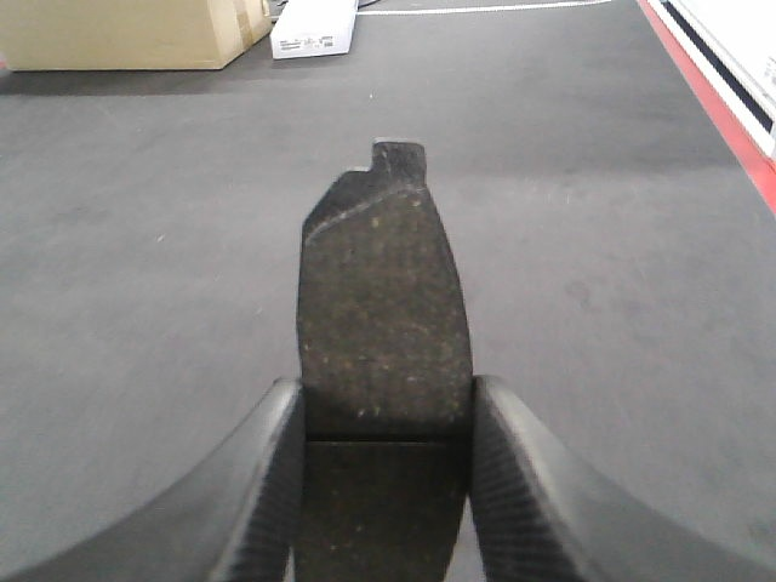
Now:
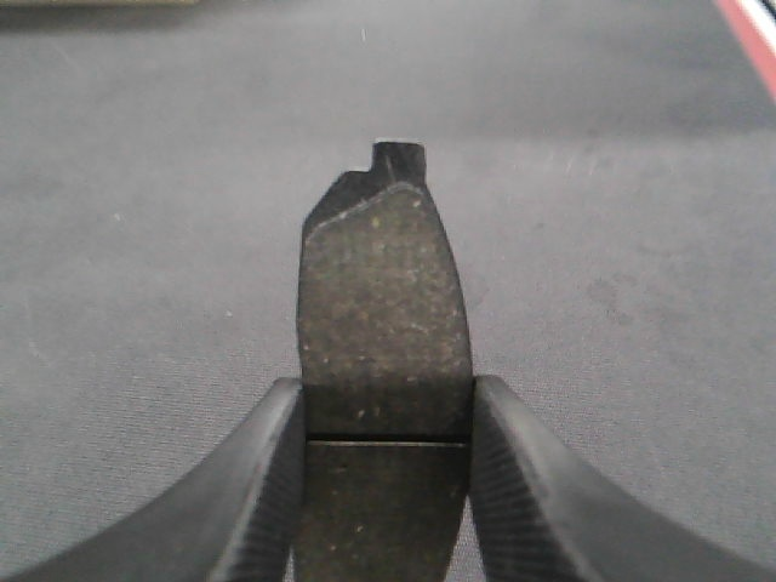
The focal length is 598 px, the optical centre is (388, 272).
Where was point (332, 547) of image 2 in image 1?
moved
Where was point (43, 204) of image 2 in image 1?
[93, 229]
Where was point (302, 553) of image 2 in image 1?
moved
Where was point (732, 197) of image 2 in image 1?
[688, 217]
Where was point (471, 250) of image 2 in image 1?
[465, 260]
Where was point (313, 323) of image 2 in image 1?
moved
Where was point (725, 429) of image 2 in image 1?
[679, 389]
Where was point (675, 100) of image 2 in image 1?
[641, 144]
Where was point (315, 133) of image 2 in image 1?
[330, 172]
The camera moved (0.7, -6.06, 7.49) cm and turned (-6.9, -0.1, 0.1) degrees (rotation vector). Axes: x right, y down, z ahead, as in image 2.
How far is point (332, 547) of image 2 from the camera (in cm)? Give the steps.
In image 1: it moved, so can't triangulate
Depth: about 12.7 cm
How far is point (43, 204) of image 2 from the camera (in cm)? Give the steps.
In image 1: (93, 229)
Lens distortion: small
Corrected for the turn = (93, 229) rotated by (6.9, 0.1, -0.1) degrees = (89, 156)
Shift in y = 156 - 204 = -48 px
Pixels from centre = 156 - 272 = -116 px
Depth = (focal length * move down - pixels from centre * move ahead) / shift = (598 * (-6.06) - (-116) * 7.49) / (-48) = (-3623.88 - (-868.84)) / (-48) = -2755.04 / (-48) = 57.4 cm
